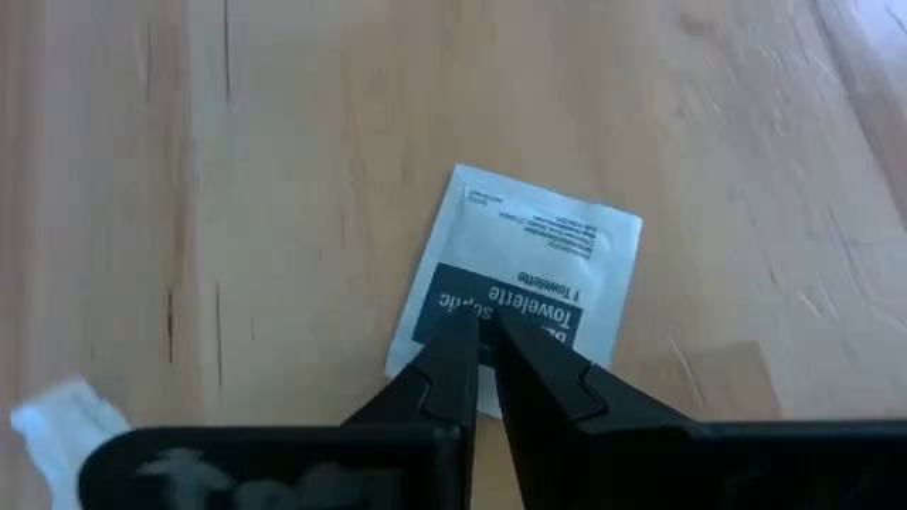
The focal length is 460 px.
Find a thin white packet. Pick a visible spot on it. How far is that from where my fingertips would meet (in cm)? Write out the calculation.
Where the fingertips would meet: pixel (497, 332), depth ≈ 10.9 cm
Thin white packet: pixel (67, 420), depth ≈ 10.3 cm
Ahead = object depth - fingertip depth = 10.3 - 10.9 = -0.6 cm
Right of the fingertips ≈ -9.7 cm
Down from the fingertips ≈ 1.9 cm
Total distance = √(ahead² + right² + down²) = √((-0.6)² + (-9.7)² + 1.9²) = 9.9 cm
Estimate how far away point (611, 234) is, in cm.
10.8
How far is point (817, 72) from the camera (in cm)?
11.5
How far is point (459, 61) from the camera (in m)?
0.12
